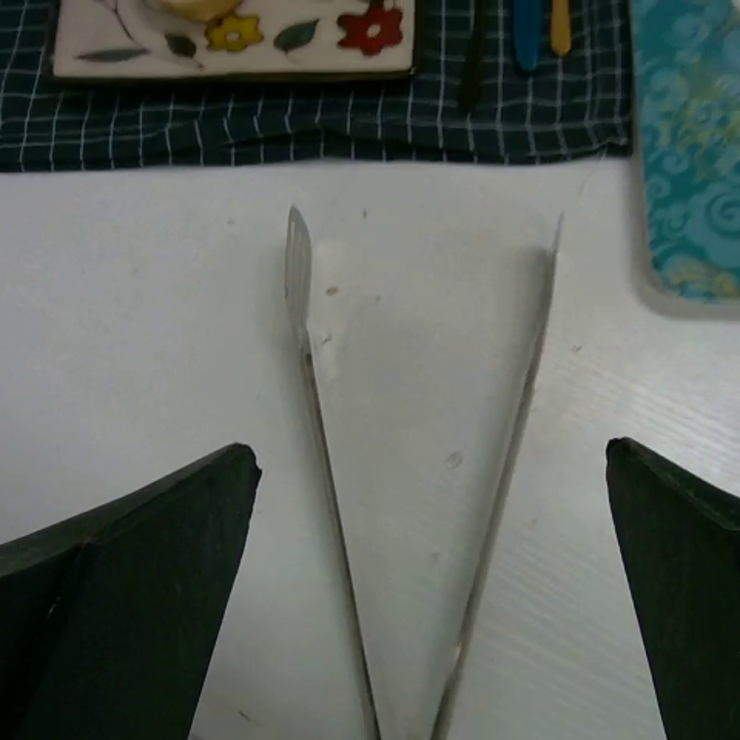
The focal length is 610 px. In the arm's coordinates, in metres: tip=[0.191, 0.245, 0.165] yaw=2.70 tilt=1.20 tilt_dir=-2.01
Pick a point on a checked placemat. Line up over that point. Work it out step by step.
Checked placemat: at (25, 124)
Where the gripper would land: (451, 513)
Gap right in the picture ≈ -0.238 m
Gap up in the picture ≈ 0.217 m
Picture right, in the arm's axes = (cos(yaw), sin(yaw)) = (cos(2.70), sin(2.70)) = (-0.904, 0.427)
Picture up, in the arm's axes = (-sin(yaw), cos(yaw)) = (-0.427, -0.904)
Move = gap right × picture right + gap up × picture up = -0.238 × (-0.904, 0.427) + 0.217 × (-0.427, -0.904) = (0.122, -0.298) m
Goal = tip + move = (0.191, 0.245) + (0.122, -0.298) = (0.313, -0.053) m
Length of the move = √(0.122² + (-0.298)²) = 0.322 m
Already lined up (within 0.02 m)? 0.322 ≥ 0.02, so no
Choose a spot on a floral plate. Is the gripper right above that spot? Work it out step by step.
Floral plate: at (107, 39)
Where the gripper would land: (451, 513)
Gap right in the picture ≈ -0.192 m
Gap up in the picture ≈ 0.263 m
Picture right, in the arm's axes = (cos(yaw), sin(yaw)) = (cos(2.70), sin(2.70)) = (-0.904, 0.427)
Picture up, in the arm's axes = (-sin(yaw), cos(yaw)) = (-0.427, -0.904)
Move = gap right × picture right + gap up × picture up = -0.192 × (-0.904, 0.427) + 0.263 × (-0.427, -0.904) = (0.061, -0.320) m
Goal = tip + move = (0.191, 0.245) + (0.061, -0.320) = (0.252, -0.075) m
Length of the move = √(0.061² + (-0.320)²) = 0.326 m
Lined up (within 0.02 m)? 0.326 ≥ 0.02, so no
